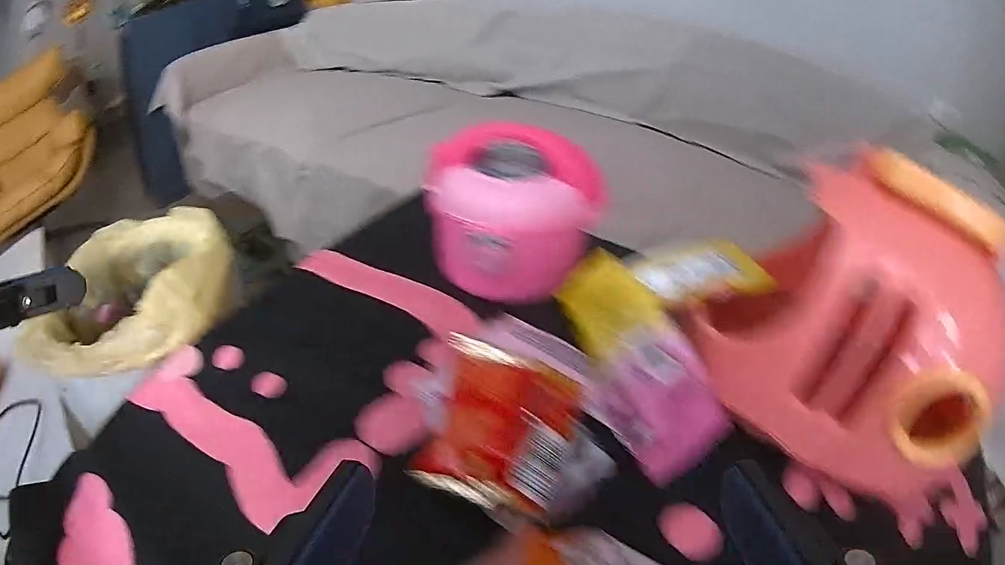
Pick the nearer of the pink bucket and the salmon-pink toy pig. The salmon-pink toy pig
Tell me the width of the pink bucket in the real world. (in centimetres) Roughly 12.9 cm
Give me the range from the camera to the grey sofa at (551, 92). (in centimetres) Roughly 107.2 cm
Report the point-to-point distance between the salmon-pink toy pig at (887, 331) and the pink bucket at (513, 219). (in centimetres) Roughly 22.2 cm
